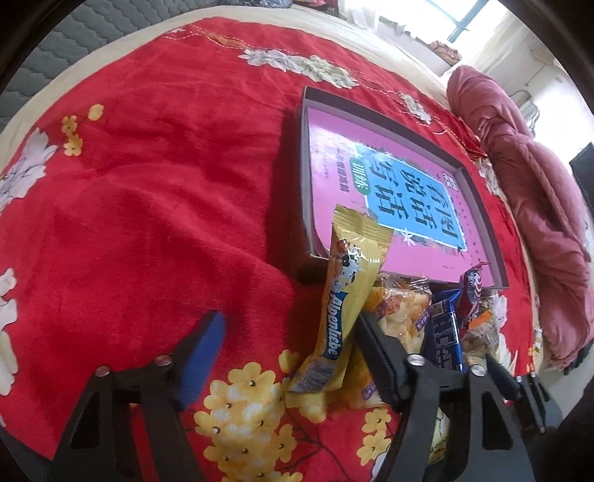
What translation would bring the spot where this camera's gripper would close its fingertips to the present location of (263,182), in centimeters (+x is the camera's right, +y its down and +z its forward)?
(-2.2, -9.0, 4.0)

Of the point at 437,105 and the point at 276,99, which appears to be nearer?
the point at 276,99

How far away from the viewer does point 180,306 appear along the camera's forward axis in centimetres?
11.2

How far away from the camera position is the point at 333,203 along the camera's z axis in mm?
183

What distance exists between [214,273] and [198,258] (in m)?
0.012

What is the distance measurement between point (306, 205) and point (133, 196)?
115 millimetres

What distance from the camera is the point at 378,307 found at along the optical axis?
115mm

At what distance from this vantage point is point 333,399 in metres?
0.124

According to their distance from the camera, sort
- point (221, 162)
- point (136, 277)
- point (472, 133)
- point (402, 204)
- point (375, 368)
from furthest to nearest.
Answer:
point (472, 133), point (402, 204), point (221, 162), point (136, 277), point (375, 368)

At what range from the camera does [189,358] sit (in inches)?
2.82

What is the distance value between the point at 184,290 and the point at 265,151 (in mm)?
133

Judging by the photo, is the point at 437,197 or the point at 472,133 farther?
the point at 472,133

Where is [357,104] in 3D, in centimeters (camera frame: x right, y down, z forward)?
(8.2, -18.8, 23.5)

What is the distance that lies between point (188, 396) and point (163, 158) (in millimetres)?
171

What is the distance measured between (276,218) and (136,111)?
173mm

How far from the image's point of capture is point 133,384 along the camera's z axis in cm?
5.6

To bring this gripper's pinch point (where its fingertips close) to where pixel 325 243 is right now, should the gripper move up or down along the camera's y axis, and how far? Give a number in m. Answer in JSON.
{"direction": "up", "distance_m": 0.042}

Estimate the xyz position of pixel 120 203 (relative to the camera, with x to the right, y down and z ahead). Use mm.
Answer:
(-113, -33, 117)

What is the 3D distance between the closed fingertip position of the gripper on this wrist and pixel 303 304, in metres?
0.009

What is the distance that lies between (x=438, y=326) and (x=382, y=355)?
0.075 metres

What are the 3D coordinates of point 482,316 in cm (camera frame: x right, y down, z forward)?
(17.3, 5.7, 14.9)

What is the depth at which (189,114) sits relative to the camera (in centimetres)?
16.6

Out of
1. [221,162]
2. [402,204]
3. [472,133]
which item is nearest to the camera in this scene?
[221,162]

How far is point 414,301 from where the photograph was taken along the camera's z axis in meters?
0.122

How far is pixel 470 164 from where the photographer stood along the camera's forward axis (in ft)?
1.223

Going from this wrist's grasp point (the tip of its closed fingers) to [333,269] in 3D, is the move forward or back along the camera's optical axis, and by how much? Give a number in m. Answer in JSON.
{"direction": "back", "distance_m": 0.022}

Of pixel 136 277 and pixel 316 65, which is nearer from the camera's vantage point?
pixel 136 277
